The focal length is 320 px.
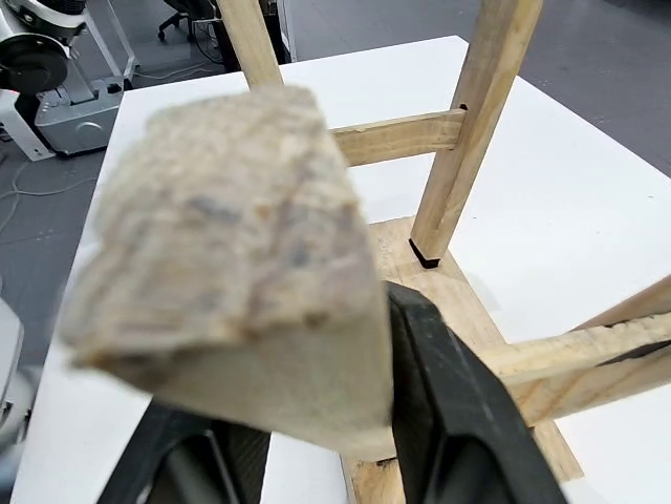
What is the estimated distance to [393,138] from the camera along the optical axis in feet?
0.691

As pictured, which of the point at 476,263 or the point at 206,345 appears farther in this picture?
the point at 476,263

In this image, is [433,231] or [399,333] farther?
[433,231]

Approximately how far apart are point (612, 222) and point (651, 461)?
0.240m

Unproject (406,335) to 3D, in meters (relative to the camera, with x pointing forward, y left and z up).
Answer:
(0.064, -0.015, -0.013)

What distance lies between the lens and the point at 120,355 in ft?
0.142

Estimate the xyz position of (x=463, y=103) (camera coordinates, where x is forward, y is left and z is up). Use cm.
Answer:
(21.2, -8.7, 11.2)

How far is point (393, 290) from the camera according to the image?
76 millimetres

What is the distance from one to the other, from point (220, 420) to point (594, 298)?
34.1 cm

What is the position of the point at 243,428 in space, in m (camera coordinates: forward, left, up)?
(0.065, 0.018, -0.032)

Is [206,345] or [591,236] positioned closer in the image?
[206,345]

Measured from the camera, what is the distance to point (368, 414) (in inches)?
2.68

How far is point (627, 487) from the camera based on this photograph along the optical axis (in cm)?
19.9

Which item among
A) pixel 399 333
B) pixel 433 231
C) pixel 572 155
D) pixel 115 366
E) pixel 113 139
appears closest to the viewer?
pixel 115 366

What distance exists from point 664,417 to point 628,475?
0.054 metres

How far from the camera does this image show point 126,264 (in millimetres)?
50

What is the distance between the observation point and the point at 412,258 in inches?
11.83

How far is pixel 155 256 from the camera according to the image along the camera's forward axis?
5.0cm

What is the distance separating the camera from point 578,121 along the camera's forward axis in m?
0.453

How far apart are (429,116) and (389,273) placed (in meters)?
0.131

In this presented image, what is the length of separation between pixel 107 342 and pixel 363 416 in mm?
49

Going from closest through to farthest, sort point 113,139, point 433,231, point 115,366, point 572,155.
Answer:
1. point 115,366
2. point 433,231
3. point 572,155
4. point 113,139

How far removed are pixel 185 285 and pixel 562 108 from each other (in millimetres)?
616
